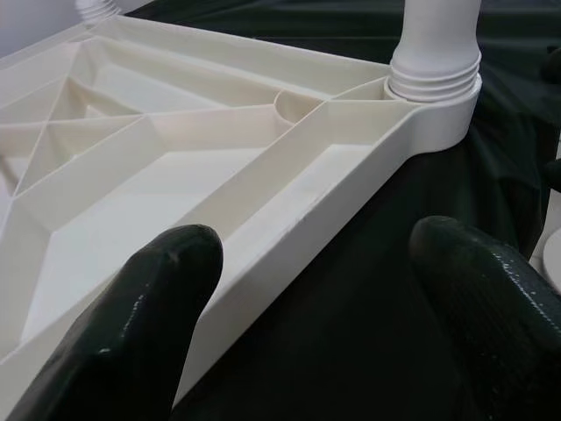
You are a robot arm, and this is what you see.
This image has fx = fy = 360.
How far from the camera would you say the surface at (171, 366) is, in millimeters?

70 millimetres.

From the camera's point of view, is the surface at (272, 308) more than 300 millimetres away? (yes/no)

No.

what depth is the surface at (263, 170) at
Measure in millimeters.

192 millimetres.

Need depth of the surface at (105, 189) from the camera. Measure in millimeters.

228 millimetres.

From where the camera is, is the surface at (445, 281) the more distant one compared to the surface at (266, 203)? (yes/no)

No.

